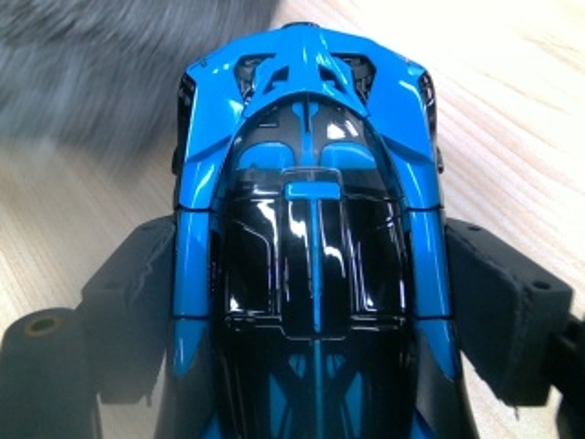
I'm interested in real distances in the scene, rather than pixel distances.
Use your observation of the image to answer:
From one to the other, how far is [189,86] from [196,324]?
53 mm

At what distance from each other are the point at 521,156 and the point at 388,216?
0.126 m

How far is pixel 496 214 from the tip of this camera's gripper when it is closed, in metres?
0.094

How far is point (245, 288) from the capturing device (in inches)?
3.08

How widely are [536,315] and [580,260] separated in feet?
0.381

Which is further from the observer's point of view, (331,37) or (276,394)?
(331,37)

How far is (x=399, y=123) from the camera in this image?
88 mm

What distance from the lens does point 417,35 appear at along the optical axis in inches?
8.09

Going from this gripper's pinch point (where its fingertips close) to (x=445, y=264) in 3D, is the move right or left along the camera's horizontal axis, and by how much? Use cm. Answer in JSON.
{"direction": "right", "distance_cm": 2.8}

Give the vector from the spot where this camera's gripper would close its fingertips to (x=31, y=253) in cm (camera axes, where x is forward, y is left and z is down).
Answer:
(3.8, 10.6, 0.7)

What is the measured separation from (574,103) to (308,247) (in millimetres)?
177

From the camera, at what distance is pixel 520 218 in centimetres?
16.3

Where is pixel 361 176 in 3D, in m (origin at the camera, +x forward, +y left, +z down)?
(0.084, -0.014, -0.009)

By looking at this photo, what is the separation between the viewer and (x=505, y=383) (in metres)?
0.069

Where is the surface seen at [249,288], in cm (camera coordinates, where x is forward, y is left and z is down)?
(7.8, 0.9, 1.4)

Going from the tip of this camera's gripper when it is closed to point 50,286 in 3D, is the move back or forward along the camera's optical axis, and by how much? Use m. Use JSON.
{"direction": "forward", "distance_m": 0.033}

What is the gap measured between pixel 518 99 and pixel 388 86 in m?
0.131

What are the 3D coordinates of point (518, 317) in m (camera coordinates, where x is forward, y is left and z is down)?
(0.066, -0.036, 0.016)

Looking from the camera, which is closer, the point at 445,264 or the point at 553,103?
the point at 445,264

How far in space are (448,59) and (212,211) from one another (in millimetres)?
168

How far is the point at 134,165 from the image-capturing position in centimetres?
16.9

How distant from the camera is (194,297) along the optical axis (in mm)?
78

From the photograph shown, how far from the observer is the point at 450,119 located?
183 millimetres

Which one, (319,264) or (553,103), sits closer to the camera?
(319,264)

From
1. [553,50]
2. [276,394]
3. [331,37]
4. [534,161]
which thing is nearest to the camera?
[276,394]

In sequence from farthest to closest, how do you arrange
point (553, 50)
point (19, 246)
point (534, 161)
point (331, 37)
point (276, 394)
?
point (553, 50) > point (534, 161) > point (19, 246) > point (331, 37) > point (276, 394)

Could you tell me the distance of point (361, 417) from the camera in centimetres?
7.6
